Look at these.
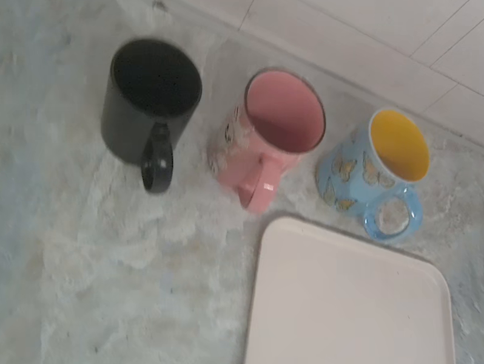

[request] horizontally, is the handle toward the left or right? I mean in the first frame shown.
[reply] right
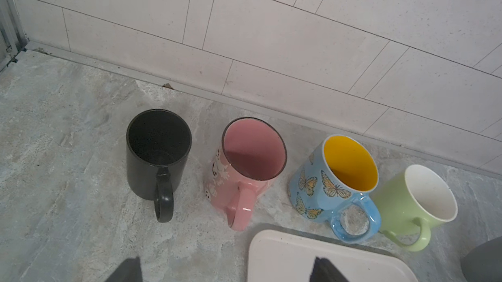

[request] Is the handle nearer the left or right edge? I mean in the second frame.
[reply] left
